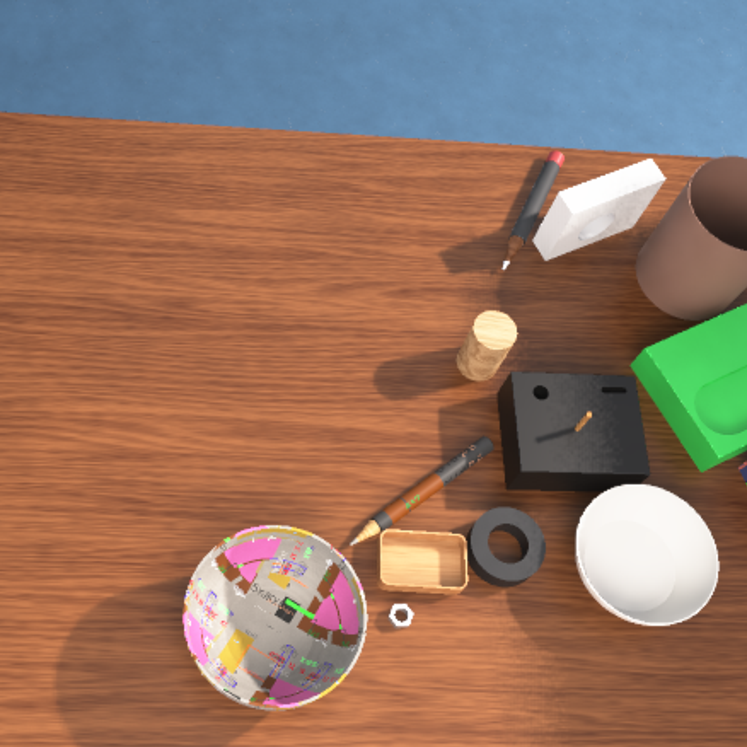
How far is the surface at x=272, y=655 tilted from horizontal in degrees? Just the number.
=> 0
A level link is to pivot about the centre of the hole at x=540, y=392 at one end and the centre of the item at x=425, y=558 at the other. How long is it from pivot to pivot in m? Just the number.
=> 0.163
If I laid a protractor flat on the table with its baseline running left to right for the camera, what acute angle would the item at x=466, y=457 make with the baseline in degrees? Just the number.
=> 40
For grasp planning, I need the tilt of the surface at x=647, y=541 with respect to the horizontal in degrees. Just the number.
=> 0
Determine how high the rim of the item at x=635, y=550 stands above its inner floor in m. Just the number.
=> 0.035
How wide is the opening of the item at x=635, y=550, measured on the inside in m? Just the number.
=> 0.108
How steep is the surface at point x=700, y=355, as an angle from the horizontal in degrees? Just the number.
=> 0
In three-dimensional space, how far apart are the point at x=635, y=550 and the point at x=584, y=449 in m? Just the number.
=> 0.092
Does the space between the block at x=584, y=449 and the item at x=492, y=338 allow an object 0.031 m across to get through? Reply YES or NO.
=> NO
